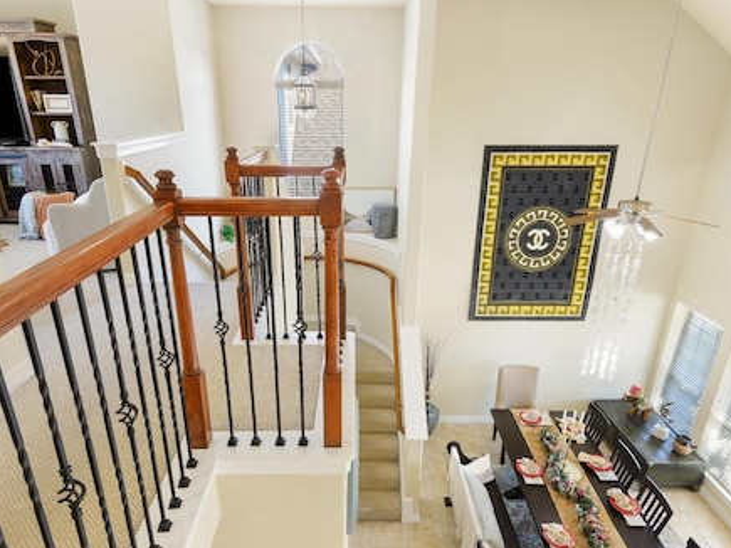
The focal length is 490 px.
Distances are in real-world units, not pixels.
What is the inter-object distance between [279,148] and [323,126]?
624 millimetres

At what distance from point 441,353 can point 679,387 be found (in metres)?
2.76

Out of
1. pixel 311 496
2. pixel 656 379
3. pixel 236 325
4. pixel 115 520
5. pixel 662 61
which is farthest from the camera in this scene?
pixel 656 379

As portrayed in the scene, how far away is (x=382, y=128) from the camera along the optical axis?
6226mm

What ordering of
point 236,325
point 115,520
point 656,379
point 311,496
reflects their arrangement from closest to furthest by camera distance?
point 115,520
point 311,496
point 236,325
point 656,379

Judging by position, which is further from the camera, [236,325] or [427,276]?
[427,276]

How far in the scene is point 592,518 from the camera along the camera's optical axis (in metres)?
3.85

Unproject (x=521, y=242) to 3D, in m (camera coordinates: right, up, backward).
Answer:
(1.78, 0.34, -5.69)

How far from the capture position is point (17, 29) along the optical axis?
5.68 metres

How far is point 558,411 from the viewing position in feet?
20.3

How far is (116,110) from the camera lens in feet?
14.9

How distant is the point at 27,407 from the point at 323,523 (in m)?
1.43

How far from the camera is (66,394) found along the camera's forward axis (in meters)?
2.30

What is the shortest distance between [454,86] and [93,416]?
14.8 ft

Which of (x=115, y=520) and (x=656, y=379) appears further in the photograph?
(x=656, y=379)

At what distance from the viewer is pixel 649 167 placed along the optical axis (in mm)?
5512

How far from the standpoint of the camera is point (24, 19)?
566 cm

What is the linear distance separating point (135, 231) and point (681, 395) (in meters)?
6.34

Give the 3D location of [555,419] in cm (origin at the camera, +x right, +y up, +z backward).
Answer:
(212, -164, -547)

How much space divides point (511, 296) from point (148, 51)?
4583 mm

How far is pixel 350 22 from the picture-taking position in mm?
5854

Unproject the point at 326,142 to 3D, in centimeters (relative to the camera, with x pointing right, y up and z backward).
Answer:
(-51, 168, -639)
